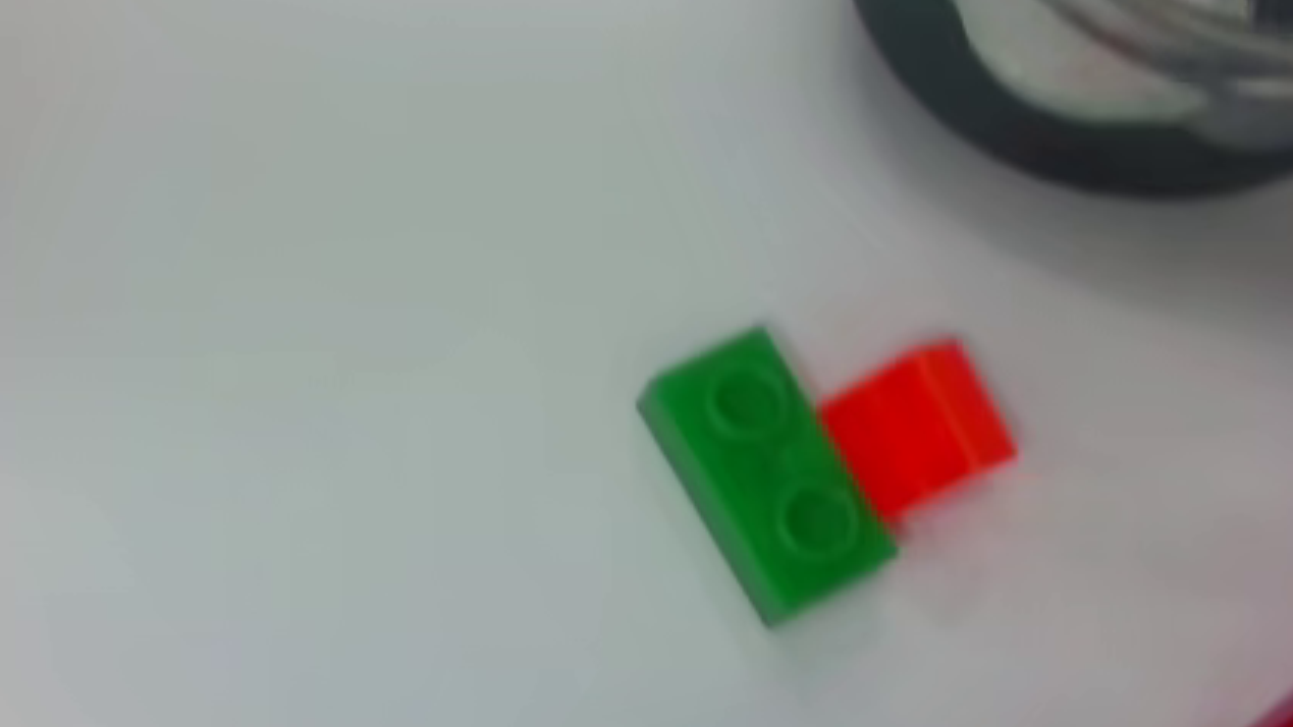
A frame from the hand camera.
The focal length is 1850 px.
Would turning the camera right reduce the error in centring the red block at pixel (918, 426)? -> yes
If the red block at pixel (918, 426) is the target, which direction of camera turn would worsen the aim, left or right? -> left
